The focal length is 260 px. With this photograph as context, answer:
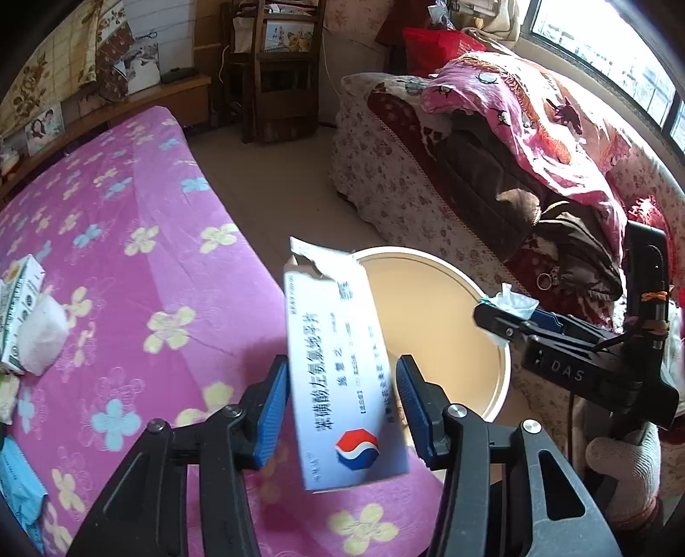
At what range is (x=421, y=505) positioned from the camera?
0.117 meters

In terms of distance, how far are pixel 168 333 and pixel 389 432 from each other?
0.153 m

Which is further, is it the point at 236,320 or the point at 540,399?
the point at 540,399

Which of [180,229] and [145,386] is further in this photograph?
[180,229]

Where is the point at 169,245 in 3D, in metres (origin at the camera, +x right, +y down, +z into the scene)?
(-0.152, -0.043, 0.193)

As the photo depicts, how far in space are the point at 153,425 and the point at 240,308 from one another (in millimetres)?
117

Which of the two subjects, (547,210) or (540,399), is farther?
(540,399)

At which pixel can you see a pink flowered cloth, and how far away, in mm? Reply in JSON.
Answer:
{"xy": [129, 266], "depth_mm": 173}

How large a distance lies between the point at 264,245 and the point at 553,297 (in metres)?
0.787

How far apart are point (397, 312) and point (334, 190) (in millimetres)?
733

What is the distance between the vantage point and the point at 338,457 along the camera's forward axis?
87mm

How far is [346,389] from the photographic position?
10.3cm

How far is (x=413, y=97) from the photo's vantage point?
0.486 metres

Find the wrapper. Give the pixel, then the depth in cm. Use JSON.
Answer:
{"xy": [512, 302], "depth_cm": 17.5}

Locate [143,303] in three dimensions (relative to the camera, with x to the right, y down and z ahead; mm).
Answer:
(-152, 7, 159)

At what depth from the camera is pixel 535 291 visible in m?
0.429

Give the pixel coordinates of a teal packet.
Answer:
(19, 493)

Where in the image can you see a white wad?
(43, 334)

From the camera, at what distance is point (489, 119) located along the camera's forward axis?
36.7 centimetres

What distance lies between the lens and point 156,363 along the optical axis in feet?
0.455

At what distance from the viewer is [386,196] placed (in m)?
0.732

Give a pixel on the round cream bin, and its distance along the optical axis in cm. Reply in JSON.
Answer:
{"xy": [503, 364], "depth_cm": 27.8}
